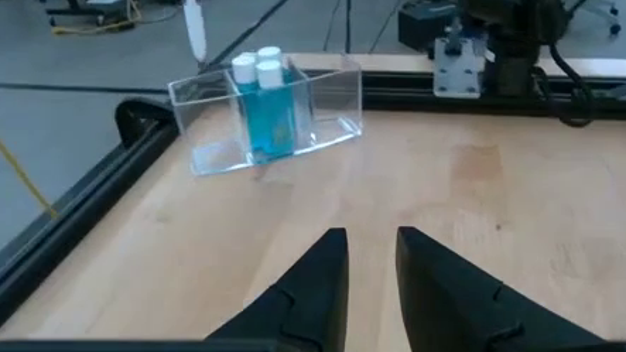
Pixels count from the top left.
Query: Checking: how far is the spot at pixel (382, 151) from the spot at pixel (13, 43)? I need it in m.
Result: about 4.219 m
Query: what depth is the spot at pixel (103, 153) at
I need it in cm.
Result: about 215.6 cm
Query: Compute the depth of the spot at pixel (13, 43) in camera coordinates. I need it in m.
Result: about 3.700 m
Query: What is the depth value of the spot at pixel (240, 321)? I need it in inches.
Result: about 2.5 in
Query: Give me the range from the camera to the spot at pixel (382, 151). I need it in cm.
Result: about 45.6 cm
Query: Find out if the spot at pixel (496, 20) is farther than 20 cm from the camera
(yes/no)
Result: yes
